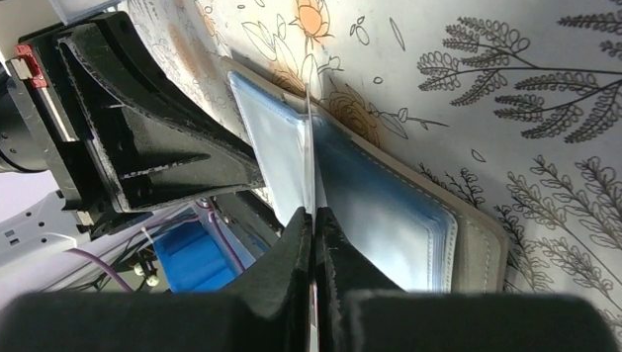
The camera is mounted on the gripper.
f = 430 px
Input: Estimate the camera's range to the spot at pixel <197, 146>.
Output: 23 cm
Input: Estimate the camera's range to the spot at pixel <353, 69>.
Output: 13 cm
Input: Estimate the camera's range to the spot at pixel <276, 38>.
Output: 16 cm
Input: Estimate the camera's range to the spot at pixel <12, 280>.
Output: 80 cm
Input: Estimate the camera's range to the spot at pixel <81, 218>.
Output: 22 cm
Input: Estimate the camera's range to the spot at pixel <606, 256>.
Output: 9 cm
